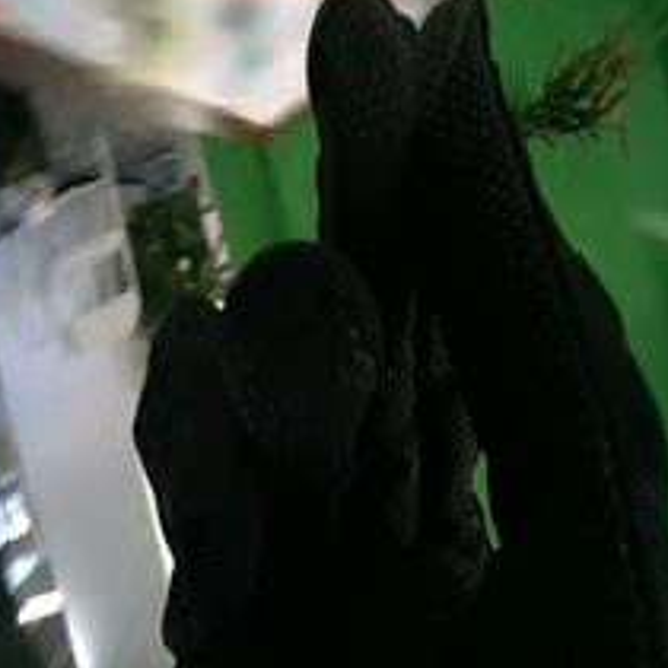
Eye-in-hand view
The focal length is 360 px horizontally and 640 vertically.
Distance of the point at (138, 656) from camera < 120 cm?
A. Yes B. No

B.

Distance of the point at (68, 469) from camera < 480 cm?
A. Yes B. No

A.

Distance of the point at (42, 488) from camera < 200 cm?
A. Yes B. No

B.

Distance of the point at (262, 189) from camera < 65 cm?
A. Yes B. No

B.

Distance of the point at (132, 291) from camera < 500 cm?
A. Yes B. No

A.

